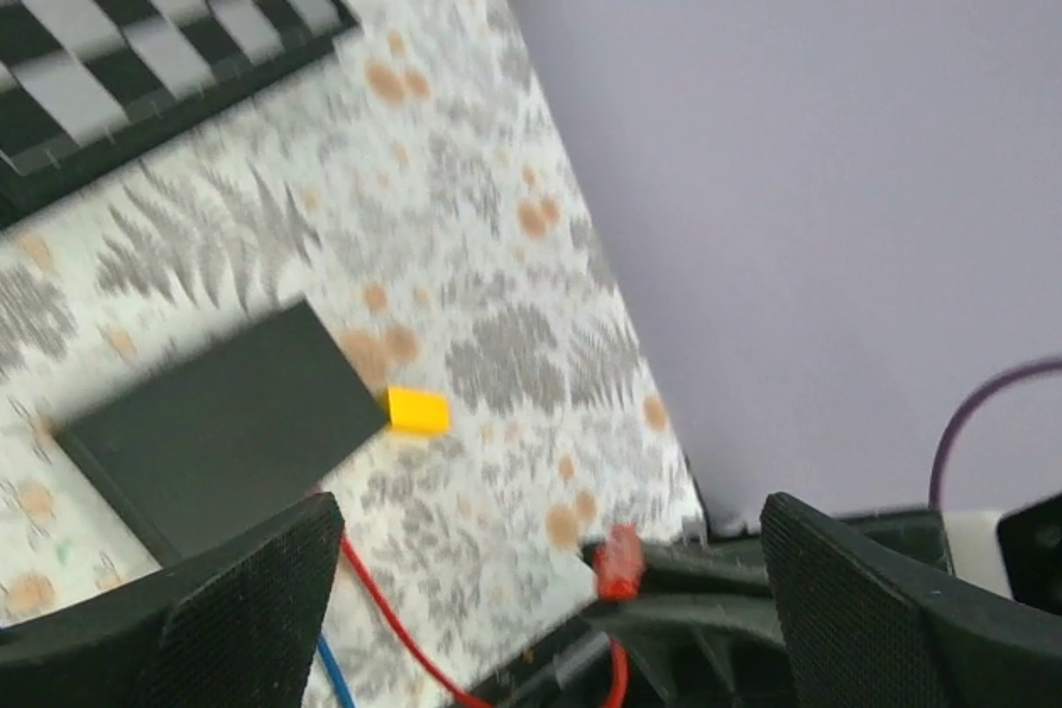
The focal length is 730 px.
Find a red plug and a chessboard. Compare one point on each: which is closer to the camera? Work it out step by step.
Red plug: pixel (618, 561), depth ≈ 20.5 cm
Chessboard: pixel (21, 95), depth ≈ 34.8 cm
Compare the depths: 20.5 < 34.8
Answer: red plug
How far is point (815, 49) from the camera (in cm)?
70.6
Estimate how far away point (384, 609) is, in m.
0.452
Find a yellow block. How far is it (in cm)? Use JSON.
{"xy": [415, 408], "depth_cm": 49.7}
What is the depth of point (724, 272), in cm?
80.3
